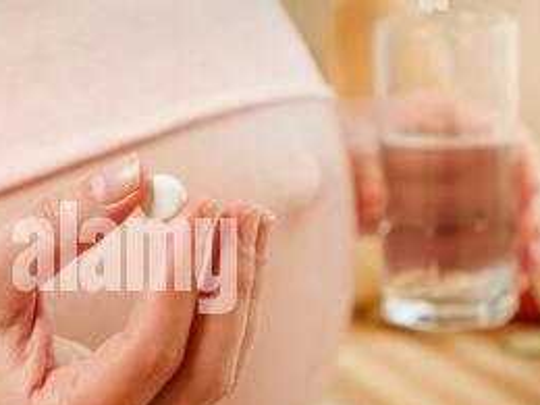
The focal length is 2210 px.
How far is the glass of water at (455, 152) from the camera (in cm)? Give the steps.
Opposite edges: (445, 11), (447, 331)
Physical size ≈ 12.9 cm
Apparent size = √((447 - 445)² + (331 - 11)²) = 320 px
Depth = focal length · physical size / apparent size = 2210 · 12.9 / 320 = 89.1 cm
